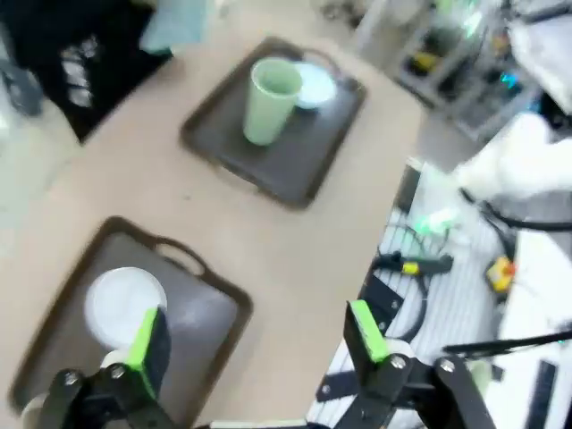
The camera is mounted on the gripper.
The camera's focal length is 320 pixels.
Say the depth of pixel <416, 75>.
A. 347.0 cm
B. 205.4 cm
B
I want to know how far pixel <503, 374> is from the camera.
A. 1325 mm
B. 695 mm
B
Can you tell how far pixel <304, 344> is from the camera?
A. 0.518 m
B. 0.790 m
A
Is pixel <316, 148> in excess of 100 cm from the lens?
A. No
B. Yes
A
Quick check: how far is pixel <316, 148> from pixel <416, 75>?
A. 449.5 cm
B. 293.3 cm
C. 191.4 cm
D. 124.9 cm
C
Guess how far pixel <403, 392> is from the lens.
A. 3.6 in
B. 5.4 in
A
